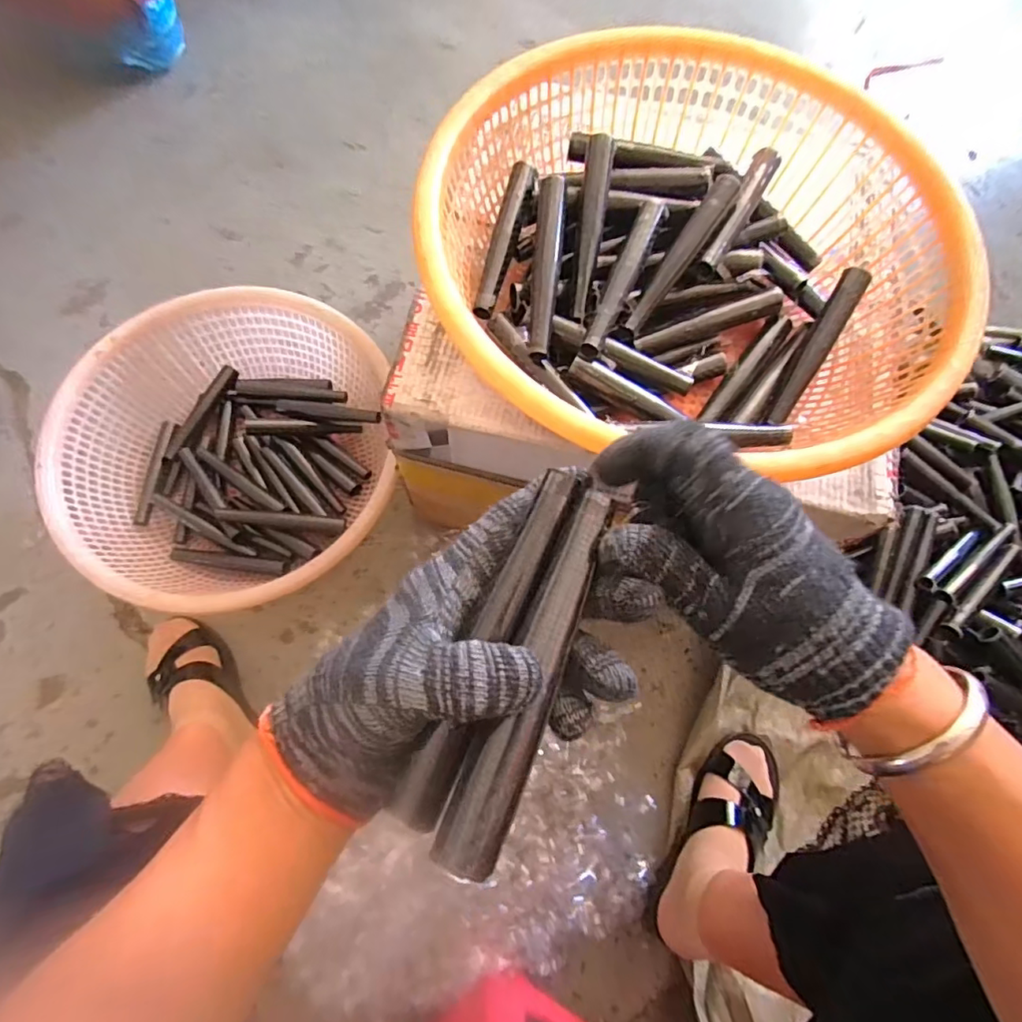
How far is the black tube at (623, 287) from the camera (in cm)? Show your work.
Edges: (659, 200), (587, 358)
Actual size ~ 14.2 cm
Apparent size = sqrt((659 - 587)**2 + (358 - 200)**2) = 174 px
Focal length ~ 550 px
Depth = focal length * actual size / apparent size = 550 * 14.2 / 174 = 44.9 cm
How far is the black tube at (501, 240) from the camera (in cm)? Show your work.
Edges: (527, 164), (480, 318)
Actual size ~ 13.7 cm
Apparent size = sqrt((527 - 480)**2 + (318 - 164)**2) = 161 px
Depth = focal length * actual size / apparent size = 550 * 13.7 / 161 = 46.8 cm
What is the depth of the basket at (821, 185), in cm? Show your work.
Edges: (413, 253), (988, 256)
Actual size ~ 46.8 cm
Apparent size = sqrt((988 - 413)**2 + (256 - 253)**2) = 575 px
Depth = focal length * actual size / apparent size = 550 * 46.8 / 575 = 44.8 cm
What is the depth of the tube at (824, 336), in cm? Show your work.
Edges: (862, 269), (770, 424)
Actual size ~ 15.2 cm
Apparent size = sqrt((862 - 770)**2 + (424 - 269)**2) = 180 px
Depth = focal length * actual size / apparent size = 550 * 15.2 / 180 = 46.4 cm
